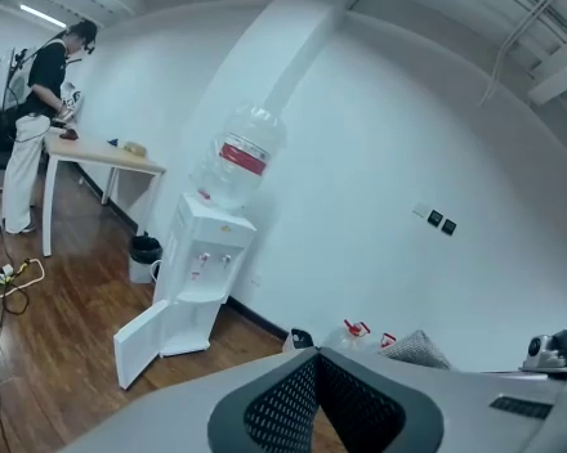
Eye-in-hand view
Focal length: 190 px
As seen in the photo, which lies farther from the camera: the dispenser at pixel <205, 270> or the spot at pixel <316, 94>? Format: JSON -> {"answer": "spot at pixel <316, 94>"}
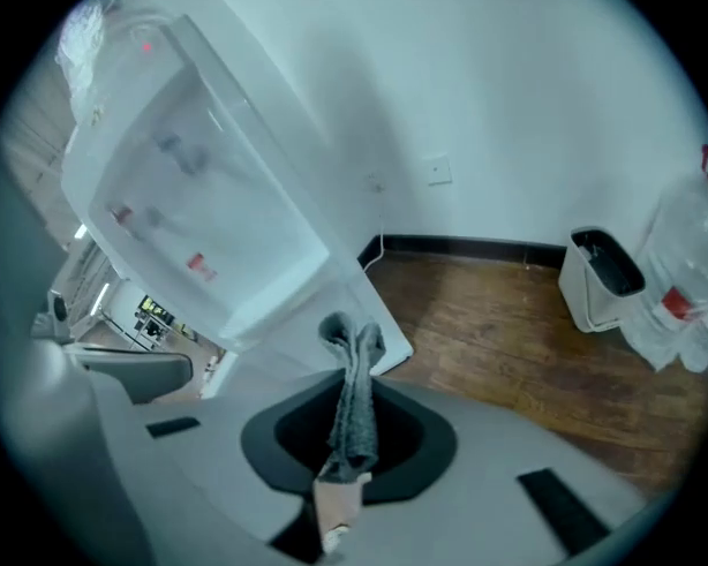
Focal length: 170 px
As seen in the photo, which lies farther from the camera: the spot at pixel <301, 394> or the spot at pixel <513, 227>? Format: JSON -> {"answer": "spot at pixel <513, 227>"}
